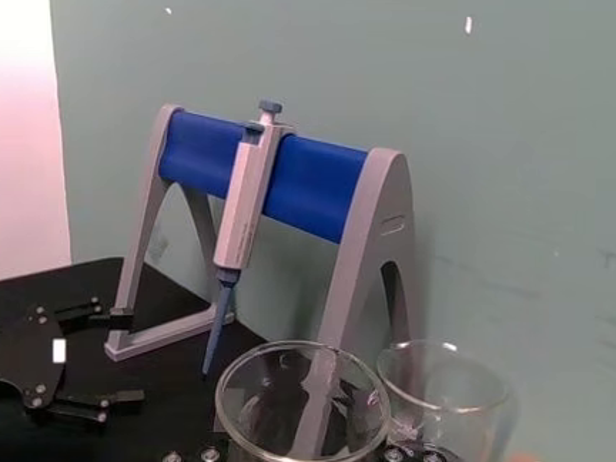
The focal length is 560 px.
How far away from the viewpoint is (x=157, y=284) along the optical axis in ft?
2.62

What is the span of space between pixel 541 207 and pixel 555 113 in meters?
0.07

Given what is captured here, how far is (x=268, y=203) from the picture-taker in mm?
459

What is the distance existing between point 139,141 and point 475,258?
56.2cm

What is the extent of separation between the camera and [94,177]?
97.4cm

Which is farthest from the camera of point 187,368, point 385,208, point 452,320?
point 187,368

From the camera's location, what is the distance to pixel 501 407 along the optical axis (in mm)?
390

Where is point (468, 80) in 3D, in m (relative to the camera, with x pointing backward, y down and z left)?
(-0.432, -0.114, -0.120)

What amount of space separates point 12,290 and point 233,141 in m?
0.44

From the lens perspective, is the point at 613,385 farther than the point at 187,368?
No

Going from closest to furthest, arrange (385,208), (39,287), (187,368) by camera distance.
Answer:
(385,208)
(187,368)
(39,287)

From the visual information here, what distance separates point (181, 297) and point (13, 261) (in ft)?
1.65

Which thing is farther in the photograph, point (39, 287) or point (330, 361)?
point (39, 287)

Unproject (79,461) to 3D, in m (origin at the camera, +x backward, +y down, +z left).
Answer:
(-0.455, 0.193, 0.192)

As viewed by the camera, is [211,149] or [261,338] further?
[261,338]

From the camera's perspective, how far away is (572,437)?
0.42 m

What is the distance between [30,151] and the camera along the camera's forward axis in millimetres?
1023

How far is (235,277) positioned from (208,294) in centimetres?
31.3

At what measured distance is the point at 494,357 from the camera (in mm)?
458

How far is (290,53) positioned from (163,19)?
0.826ft

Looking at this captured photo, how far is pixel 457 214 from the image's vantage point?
461 mm

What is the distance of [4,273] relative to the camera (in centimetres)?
106.0

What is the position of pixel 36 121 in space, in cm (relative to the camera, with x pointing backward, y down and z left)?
(-101.4, -20.4, 50.7)
